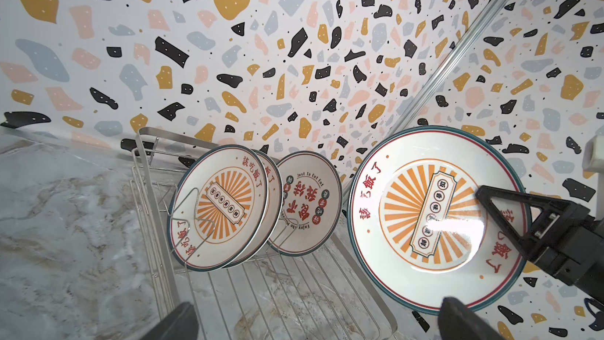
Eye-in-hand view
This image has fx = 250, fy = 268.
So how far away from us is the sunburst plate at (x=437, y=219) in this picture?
~29.0 cm

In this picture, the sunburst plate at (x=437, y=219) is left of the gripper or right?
right

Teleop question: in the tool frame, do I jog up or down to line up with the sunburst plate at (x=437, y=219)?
down

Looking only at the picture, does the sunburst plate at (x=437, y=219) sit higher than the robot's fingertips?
yes

